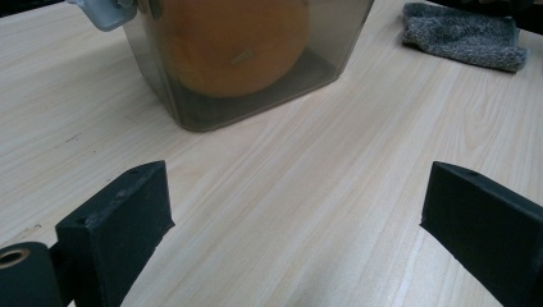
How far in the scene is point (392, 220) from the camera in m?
0.200

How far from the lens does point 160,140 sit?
23.4 cm

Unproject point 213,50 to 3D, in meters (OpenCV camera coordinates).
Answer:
(-0.038, -0.069, 0.187)

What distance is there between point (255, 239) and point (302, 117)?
130 millimetres

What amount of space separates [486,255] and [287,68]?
0.203m

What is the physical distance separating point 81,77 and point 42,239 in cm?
17.9

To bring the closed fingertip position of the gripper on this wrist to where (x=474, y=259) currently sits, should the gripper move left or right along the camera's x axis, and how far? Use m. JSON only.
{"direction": "right", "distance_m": 0.046}

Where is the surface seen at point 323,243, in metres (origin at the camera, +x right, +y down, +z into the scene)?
(0.036, 0.061, 0.185)

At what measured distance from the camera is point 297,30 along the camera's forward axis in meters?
0.218

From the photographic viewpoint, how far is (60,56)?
11.92 inches

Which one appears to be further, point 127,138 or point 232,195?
point 127,138

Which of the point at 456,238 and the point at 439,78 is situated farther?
the point at 439,78

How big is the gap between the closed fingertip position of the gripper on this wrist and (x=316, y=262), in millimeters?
92

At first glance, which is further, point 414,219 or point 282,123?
point 282,123

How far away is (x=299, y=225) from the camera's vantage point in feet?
0.631

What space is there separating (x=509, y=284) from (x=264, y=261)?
0.130 m

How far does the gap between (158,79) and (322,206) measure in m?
0.157

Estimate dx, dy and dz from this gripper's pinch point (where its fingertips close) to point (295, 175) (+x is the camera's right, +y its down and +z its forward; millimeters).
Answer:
(9, 11, 108)

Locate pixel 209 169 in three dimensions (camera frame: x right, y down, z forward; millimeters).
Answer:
(-48, 13, 218)

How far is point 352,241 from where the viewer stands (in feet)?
0.616

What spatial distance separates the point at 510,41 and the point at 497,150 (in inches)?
8.59

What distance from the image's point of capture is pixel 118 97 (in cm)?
26.5

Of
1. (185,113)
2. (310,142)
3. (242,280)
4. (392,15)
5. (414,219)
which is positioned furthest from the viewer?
(392,15)

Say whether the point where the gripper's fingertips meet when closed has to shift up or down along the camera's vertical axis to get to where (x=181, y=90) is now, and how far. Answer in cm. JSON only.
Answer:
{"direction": "up", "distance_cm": 5.3}

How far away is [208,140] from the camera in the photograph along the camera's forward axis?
23.8 centimetres

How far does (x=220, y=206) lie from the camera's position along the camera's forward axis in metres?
0.198

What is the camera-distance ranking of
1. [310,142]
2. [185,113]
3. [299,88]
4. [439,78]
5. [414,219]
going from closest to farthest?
1. [414,219]
2. [185,113]
3. [310,142]
4. [299,88]
5. [439,78]
